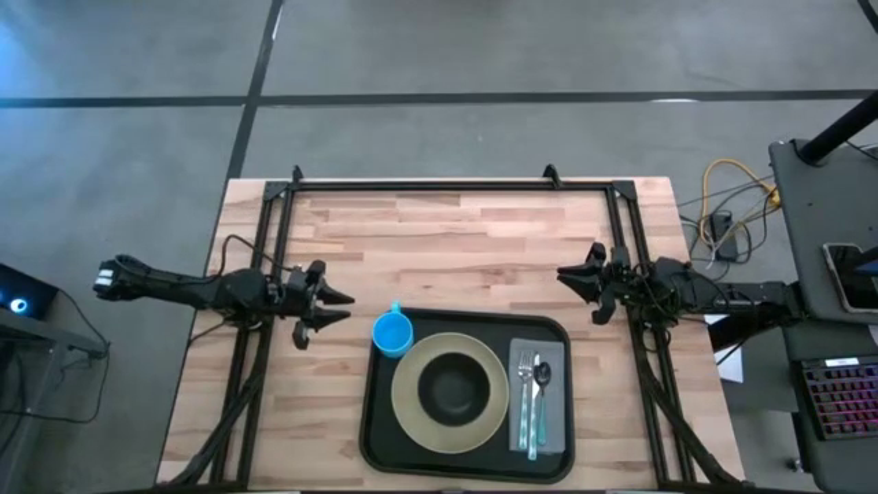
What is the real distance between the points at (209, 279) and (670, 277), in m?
0.86
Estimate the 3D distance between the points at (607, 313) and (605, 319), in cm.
1.5
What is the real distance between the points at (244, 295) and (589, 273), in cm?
65.9
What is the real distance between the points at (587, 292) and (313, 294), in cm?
55.1
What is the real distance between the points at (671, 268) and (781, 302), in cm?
26.4
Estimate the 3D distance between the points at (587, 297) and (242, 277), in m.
0.65
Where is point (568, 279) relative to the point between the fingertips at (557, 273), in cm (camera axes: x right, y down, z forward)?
1.7, 1.0, -1.7
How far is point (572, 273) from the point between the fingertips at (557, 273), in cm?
3.3
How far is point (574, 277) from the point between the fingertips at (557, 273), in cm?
3.4
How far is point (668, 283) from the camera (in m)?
0.77
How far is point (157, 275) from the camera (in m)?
0.84
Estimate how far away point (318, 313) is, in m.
0.85
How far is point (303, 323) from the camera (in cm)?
81.9
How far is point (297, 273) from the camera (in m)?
0.83
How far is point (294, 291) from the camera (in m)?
0.81
